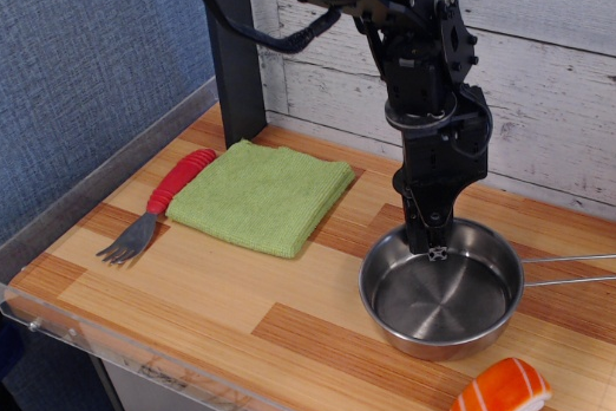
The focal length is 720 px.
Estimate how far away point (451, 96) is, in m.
0.399
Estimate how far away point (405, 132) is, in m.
0.397
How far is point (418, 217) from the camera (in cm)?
43.5
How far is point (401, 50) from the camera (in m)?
0.374
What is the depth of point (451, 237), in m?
0.453
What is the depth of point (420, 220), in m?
0.437
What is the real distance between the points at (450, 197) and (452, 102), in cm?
5.3
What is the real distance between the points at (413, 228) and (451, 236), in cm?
2.7
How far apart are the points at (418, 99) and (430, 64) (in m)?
0.024
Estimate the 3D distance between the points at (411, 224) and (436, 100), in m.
0.086
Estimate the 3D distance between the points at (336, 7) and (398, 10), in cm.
3.2
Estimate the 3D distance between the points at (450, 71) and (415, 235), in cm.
11.3
